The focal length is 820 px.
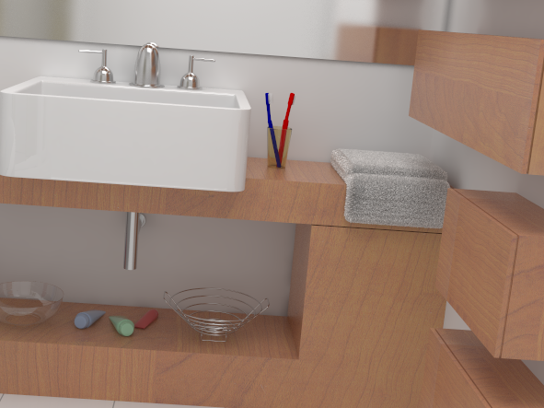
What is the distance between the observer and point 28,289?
2.64 metres

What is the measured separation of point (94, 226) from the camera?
8.81 ft

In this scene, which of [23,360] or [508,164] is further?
[23,360]

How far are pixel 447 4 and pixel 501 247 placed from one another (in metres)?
1.23

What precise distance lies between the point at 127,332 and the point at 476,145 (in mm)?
1244

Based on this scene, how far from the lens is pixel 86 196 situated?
2.30m

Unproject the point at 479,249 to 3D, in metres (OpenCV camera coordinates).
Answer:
(0.43, 0.09, 1.73)

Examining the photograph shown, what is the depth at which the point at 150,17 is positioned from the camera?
254 centimetres

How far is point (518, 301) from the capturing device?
159cm

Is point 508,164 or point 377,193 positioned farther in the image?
point 377,193

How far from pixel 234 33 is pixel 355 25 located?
0.39 m

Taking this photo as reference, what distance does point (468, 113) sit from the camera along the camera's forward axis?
6.07 feet

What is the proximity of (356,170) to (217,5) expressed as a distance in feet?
2.28

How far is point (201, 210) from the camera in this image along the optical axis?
2.34m

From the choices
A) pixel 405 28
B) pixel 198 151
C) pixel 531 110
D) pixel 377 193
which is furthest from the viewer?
pixel 405 28

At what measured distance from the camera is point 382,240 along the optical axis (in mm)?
2397

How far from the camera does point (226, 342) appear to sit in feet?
8.32

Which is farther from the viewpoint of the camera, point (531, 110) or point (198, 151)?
point (198, 151)

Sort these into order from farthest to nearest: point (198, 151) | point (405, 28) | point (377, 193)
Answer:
point (405, 28) > point (377, 193) > point (198, 151)

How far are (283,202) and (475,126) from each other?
0.70 meters

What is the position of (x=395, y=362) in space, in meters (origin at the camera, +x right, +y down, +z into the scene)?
(0.37, 0.47, 2.49)

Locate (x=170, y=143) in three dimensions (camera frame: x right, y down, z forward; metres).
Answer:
(-0.26, -0.16, 2.09)

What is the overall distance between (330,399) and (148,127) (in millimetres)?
1015
